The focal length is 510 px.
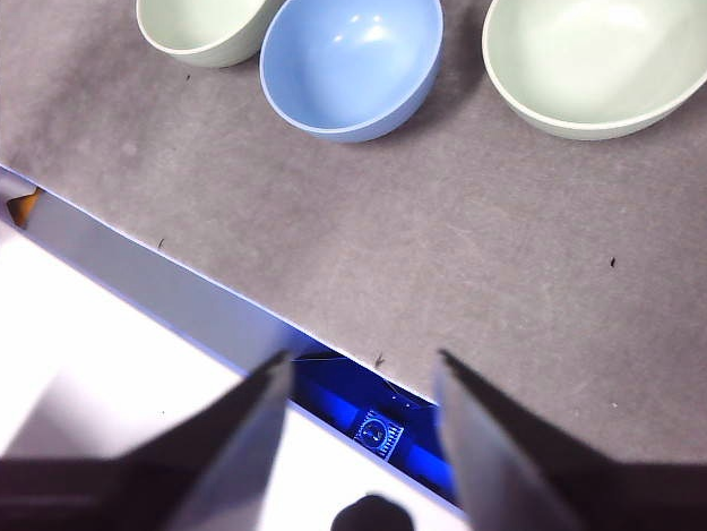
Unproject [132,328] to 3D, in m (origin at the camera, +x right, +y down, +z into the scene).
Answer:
(-0.181, 0.052, 0.424)

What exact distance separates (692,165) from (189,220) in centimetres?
36.9

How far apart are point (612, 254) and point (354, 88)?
0.229 meters

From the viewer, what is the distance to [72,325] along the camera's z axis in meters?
0.445

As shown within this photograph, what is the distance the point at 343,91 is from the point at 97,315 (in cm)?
27.8

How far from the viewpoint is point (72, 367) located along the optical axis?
43.4 cm

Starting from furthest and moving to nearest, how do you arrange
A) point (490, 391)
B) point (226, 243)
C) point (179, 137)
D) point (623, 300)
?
point (179, 137) > point (226, 243) > point (623, 300) > point (490, 391)

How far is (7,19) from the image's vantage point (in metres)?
0.588

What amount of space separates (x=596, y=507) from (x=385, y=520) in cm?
28.6

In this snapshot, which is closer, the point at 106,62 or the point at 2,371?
the point at 2,371

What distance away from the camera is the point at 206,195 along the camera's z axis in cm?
43.4

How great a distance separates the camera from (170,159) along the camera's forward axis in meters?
0.456

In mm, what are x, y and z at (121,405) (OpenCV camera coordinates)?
(-183, 111, 409)

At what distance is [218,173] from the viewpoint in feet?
1.426

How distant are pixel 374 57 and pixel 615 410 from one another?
0.306m

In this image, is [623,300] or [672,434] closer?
[672,434]

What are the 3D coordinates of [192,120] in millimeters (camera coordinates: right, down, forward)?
(-143, -129, 459)

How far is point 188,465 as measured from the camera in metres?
0.076

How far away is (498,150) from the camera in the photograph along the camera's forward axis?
358 millimetres

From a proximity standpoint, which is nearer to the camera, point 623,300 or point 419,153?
point 623,300

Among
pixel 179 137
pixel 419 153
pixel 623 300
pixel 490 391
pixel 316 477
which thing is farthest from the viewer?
pixel 179 137

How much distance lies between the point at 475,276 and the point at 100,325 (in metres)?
0.313

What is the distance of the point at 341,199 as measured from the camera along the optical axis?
39.0 cm
